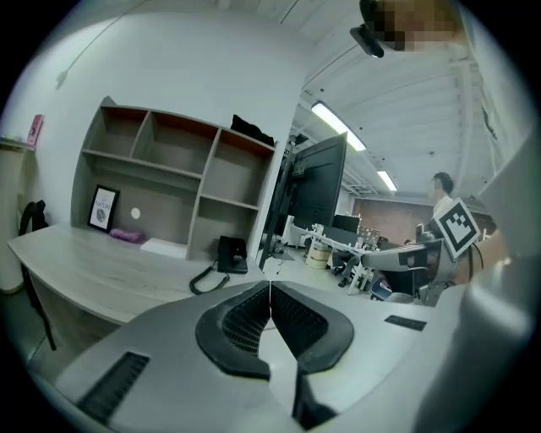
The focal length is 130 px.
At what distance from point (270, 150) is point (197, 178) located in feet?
1.102

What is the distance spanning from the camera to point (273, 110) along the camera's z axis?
2.018 feet

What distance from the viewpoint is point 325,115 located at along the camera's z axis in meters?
1.342

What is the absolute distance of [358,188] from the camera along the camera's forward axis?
4044mm

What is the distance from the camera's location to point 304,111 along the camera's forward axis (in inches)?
70.45

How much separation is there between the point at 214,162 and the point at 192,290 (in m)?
0.527

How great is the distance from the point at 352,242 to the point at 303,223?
1389mm

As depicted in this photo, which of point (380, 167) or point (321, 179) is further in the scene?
point (380, 167)

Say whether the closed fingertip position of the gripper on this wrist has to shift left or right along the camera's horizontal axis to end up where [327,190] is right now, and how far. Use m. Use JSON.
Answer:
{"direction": "right", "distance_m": 0.385}

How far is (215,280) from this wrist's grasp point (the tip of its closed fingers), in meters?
0.373

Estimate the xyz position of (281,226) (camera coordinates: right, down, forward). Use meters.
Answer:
(0.369, 0.321, 3.827)

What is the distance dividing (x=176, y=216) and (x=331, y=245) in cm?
255.3

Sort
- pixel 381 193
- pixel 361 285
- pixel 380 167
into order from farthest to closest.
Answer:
pixel 381 193, pixel 380 167, pixel 361 285

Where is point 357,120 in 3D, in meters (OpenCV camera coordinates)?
(1.465, -1.584, 1.564)

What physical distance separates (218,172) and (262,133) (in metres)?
0.285

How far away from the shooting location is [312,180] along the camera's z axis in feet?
3.157

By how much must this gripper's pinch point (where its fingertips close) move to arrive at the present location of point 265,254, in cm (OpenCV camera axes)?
(-4.4, 30.2, 103.2)

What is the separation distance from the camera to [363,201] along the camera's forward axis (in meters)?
4.507

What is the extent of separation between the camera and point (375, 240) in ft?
5.861

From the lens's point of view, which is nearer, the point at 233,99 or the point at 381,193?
the point at 233,99

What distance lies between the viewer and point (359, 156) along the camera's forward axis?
2.464 meters

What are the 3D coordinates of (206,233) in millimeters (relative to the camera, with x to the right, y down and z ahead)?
(-308, 89, 582)

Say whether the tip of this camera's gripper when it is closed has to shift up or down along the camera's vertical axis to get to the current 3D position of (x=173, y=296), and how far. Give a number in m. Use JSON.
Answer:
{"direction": "down", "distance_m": 0.157}

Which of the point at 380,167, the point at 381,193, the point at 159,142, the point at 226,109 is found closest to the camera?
the point at 159,142

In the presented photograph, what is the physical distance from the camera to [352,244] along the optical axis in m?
1.946

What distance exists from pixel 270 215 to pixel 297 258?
2272 millimetres

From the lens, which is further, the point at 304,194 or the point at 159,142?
the point at 304,194
